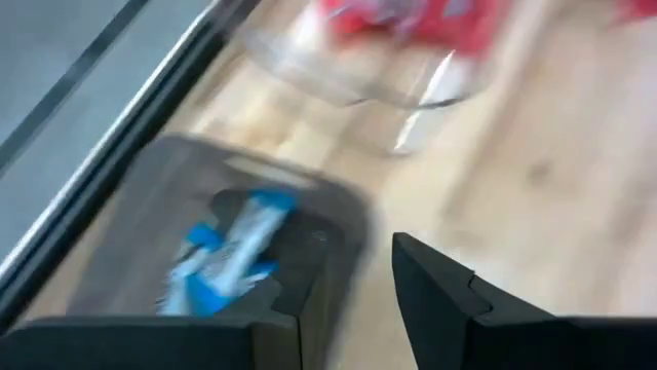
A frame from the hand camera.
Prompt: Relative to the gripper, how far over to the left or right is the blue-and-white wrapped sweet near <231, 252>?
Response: 7.8 cm to the left, roughly.

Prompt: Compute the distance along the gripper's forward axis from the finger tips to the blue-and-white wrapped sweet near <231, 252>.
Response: About 10.0 cm along the axis.

